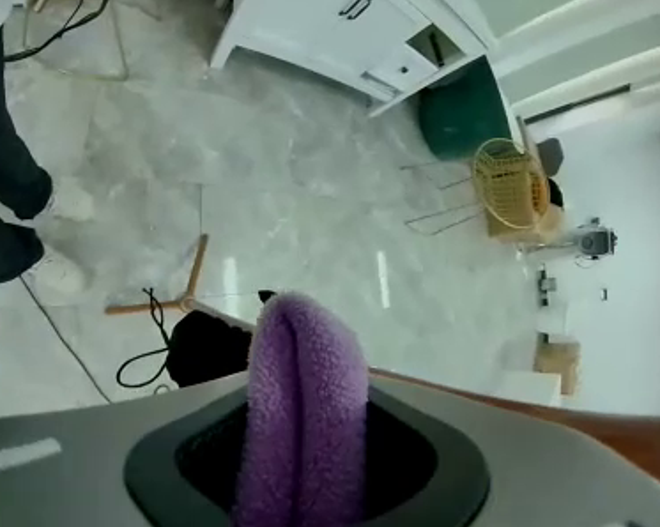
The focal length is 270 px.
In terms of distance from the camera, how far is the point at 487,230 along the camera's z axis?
2.404m

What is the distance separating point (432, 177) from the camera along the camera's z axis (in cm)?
181.9

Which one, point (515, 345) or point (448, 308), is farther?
point (515, 345)

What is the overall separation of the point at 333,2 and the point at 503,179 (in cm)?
222.1

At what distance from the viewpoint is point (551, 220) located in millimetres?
2223

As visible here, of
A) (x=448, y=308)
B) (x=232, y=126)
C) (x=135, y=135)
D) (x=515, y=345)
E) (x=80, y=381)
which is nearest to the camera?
(x=80, y=381)

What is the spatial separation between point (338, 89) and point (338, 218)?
29.55 inches

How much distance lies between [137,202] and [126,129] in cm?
26.3

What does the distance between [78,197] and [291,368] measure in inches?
36.68

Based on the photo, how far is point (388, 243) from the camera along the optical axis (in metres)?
1.453

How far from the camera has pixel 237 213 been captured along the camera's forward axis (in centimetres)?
94.1

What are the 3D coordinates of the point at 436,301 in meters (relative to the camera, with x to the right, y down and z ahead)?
(0.705, 0.258, 1.728)

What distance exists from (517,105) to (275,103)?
2548 millimetres

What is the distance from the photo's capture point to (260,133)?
3.320ft

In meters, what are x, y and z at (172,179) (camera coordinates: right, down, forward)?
(-0.536, -0.281, 0.796)

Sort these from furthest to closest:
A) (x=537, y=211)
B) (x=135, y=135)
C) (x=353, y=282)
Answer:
(x=537, y=211), (x=353, y=282), (x=135, y=135)

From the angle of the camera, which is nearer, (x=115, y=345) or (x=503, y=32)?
(x=115, y=345)

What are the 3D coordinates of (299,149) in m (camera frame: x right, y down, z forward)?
(-0.132, -0.512, 1.128)

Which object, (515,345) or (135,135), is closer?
(135,135)

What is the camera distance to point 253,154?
0.990 meters

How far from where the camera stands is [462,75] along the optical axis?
1319mm

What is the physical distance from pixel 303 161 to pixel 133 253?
78.1 centimetres

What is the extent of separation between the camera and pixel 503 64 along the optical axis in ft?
4.879
